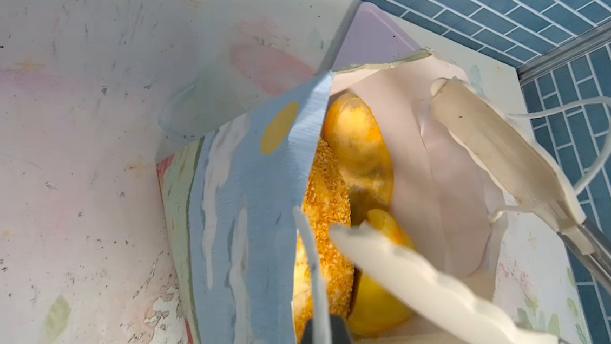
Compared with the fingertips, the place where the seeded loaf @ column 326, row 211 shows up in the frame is higher.
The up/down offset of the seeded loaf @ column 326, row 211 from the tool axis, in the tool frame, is 0.06 m down.
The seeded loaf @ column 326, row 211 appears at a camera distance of 0.23 m.
